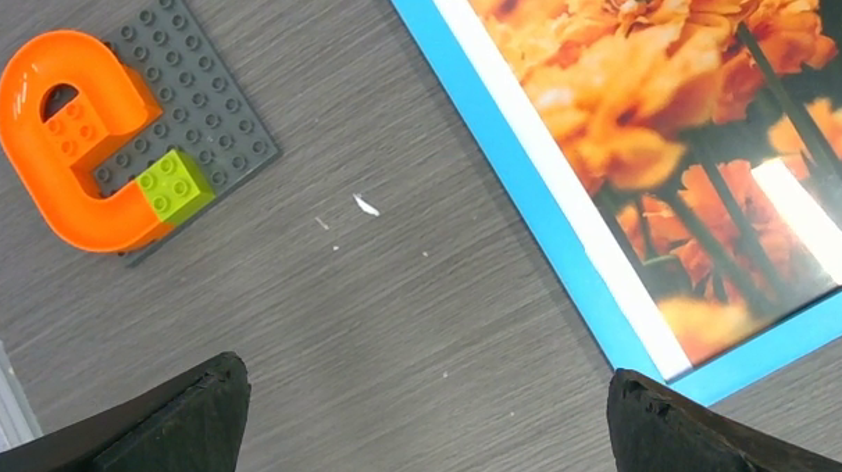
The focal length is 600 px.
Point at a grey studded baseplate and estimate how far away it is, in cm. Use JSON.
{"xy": [209, 125], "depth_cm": 36.6}
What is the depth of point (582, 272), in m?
0.330
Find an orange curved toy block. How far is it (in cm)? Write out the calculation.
Position in the image: (57, 146)
Opposite edges: (29, 41), (148, 241)
Size in pixels = √((148 − 29)² + (241 − 41)²) = 233 px
Real size ≈ 14.7 cm
Distance from the camera = focal length × real size / size in pixels = 600 × 14.7 / 233 = 37.9 cm
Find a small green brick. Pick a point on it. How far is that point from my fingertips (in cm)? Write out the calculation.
Where the fingertips would meet: at (427, 378), depth ≈ 14.9 cm
Small green brick: at (177, 188), depth ≈ 35.2 cm
Forward = object depth − fingertip depth = 35.2 − 14.9 = 20.3 cm
Right of the fingertips ≈ -15.2 cm
Down from the fingertips ≈ -8.7 cm
Distance = √(forward² + right² + down²) = √(20.3² + (-15.2)² + (-8.7)²) = 26.8 cm
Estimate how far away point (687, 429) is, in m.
0.103
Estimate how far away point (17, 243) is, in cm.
40.5
